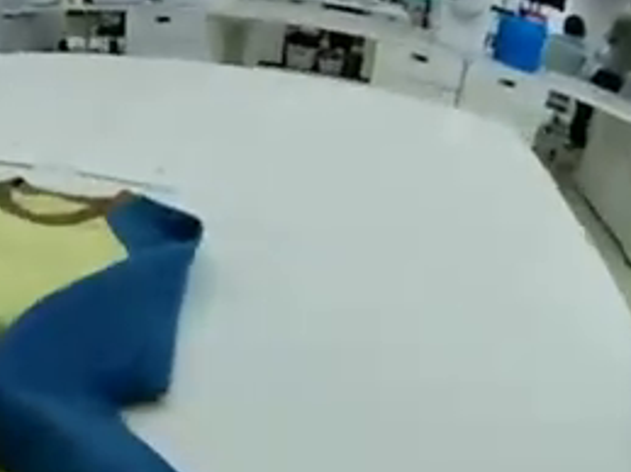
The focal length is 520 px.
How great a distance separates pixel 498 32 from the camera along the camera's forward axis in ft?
7.31

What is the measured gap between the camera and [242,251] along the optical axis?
399mm

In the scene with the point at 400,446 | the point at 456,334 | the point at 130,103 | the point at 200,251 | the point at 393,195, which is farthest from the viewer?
the point at 130,103

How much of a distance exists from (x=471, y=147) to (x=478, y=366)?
20.65 inches

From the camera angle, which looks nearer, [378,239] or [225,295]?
[225,295]

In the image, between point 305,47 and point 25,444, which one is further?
point 305,47

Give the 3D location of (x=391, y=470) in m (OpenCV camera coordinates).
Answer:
(0.040, 0.111, 0.230)

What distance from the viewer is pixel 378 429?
25.2 cm

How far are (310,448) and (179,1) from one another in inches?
96.87

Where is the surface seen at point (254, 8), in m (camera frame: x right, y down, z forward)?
(-0.261, -1.156, 2.422)

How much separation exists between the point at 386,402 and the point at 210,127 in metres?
0.47

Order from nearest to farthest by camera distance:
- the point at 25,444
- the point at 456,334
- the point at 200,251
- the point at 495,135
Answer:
the point at 25,444 → the point at 456,334 → the point at 200,251 → the point at 495,135

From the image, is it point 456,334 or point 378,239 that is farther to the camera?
point 378,239

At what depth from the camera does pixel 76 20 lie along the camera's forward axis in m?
2.82

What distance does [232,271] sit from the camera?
1.225 feet

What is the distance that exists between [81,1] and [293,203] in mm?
2434

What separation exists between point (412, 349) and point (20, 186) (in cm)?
38.6

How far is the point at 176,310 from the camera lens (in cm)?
29.4

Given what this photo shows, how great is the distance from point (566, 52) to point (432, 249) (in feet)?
11.02

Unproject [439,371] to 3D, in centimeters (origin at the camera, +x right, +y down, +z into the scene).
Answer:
(7.7, 8.0, 30.2)

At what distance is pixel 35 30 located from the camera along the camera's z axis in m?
2.62

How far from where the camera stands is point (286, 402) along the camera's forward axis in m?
0.26

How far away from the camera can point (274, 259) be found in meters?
0.40
